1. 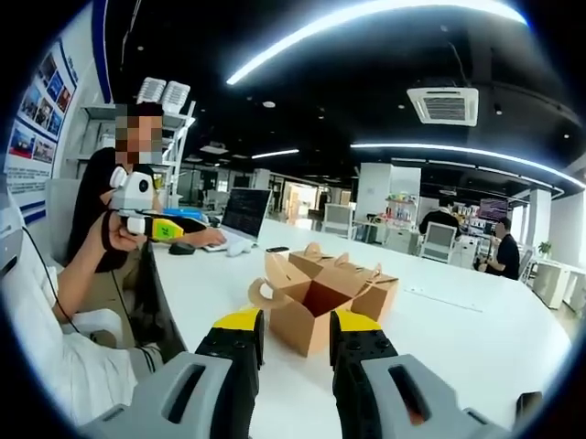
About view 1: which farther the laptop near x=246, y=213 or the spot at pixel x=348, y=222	the spot at pixel x=348, y=222
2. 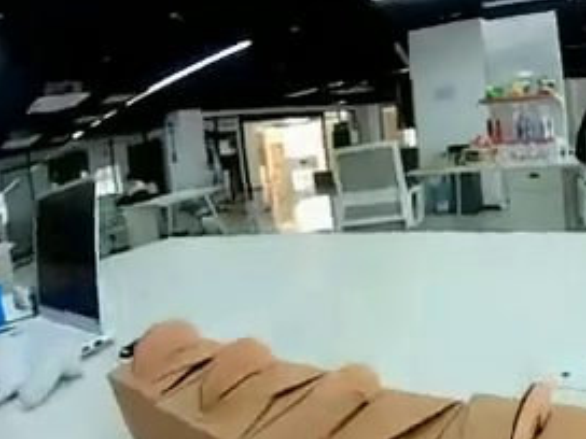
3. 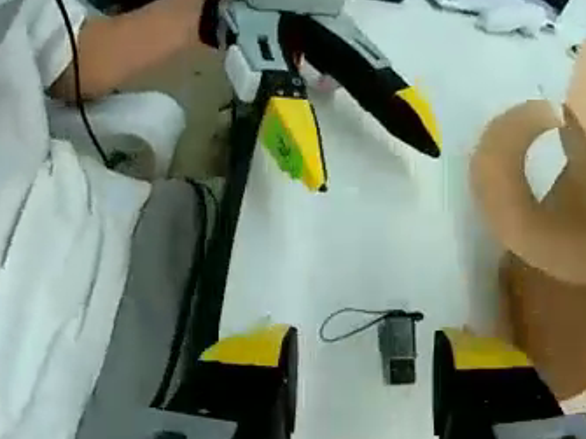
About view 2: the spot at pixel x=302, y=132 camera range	5.28 metres
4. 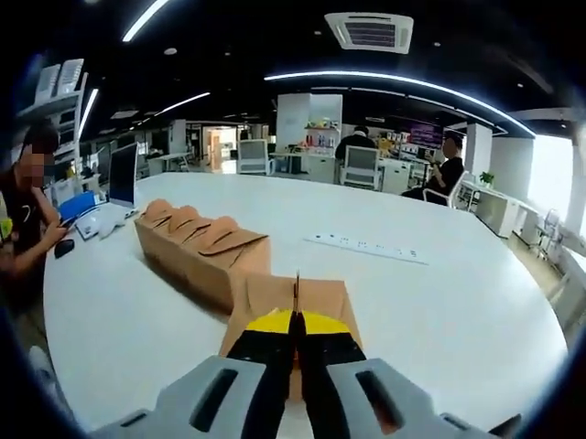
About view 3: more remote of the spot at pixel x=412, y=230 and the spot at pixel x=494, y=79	the spot at pixel x=494, y=79
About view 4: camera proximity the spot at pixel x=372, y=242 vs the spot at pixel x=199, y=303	the spot at pixel x=199, y=303
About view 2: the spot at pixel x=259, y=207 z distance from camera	5.28 metres
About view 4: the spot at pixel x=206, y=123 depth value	4.78 metres
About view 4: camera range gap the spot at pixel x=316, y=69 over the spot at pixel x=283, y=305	2.85 metres
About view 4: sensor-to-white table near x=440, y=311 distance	0.22 metres
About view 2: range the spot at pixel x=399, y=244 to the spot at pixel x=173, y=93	5.37 metres
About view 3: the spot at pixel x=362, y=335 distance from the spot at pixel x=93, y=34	0.37 metres
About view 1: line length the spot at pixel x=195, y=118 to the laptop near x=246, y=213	3.93 metres
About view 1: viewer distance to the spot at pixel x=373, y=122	3.02 metres
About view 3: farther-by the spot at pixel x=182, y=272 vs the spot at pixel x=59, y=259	0.06 metres
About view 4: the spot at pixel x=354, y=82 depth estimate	3.63 metres
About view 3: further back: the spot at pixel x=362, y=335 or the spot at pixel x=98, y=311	the spot at pixel x=98, y=311
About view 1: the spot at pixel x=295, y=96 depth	2.66 metres
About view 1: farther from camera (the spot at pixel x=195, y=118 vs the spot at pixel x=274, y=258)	the spot at pixel x=195, y=118
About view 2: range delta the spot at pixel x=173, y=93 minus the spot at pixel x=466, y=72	0.93 metres
